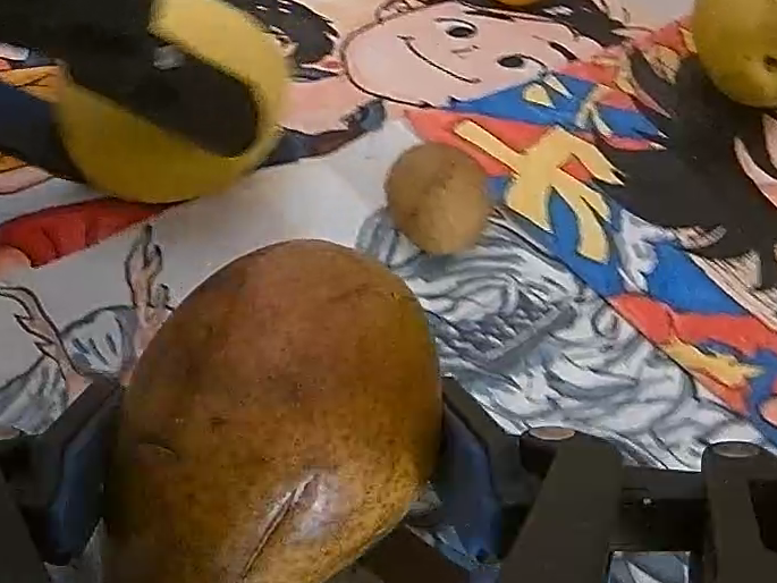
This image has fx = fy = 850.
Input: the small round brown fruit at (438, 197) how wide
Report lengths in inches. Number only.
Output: 1.0
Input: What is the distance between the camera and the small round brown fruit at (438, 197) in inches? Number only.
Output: 7.9
